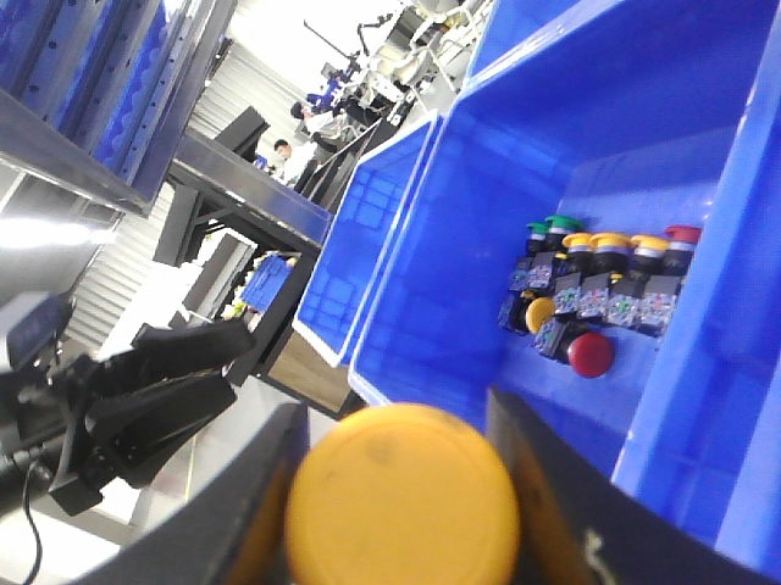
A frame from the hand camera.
If the yellow button at [403, 499] and the red button at [590, 354] swapped places, which way would the yellow button at [403, 499] have to move across the image, right or left? Answer: Right.
If the red button at [590, 354] were pushed toward the left edge of the photo, would it get horizontally farther from the yellow button at [403, 499]? Answer: No.
